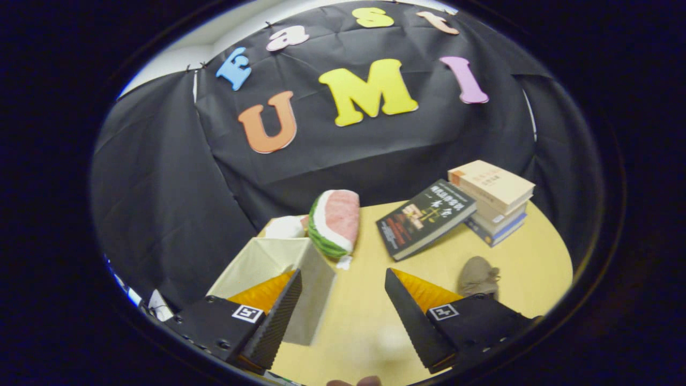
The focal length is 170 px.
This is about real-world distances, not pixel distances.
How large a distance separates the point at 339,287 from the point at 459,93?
920 millimetres

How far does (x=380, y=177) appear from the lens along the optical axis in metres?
0.735

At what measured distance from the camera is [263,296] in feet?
0.289

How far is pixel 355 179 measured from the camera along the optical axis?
75.6 cm

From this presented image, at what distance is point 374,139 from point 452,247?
542mm

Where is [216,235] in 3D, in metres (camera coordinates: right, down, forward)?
(-0.735, 0.249, 0.728)

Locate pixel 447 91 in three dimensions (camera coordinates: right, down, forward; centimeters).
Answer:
(41.6, -50.1, 49.7)

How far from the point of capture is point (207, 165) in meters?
0.713

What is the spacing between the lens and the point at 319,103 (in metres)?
0.627

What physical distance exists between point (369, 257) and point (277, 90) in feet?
2.869

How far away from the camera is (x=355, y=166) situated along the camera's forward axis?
0.728m

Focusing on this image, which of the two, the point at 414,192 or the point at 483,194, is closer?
the point at 483,194

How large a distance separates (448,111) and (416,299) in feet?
2.505

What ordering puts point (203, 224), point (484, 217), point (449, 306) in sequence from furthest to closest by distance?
point (203, 224), point (484, 217), point (449, 306)

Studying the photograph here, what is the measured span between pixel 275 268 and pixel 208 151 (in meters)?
0.847

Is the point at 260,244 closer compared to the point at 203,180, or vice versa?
the point at 260,244

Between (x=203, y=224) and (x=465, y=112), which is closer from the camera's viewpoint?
(x=465, y=112)

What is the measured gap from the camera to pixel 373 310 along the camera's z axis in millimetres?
288

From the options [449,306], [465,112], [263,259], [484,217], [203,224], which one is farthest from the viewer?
[203,224]

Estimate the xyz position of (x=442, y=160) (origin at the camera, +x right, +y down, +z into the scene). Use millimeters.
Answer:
(416, -179, 661)

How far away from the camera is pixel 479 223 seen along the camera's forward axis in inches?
14.52

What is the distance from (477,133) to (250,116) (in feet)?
3.572

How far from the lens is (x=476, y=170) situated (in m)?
0.452
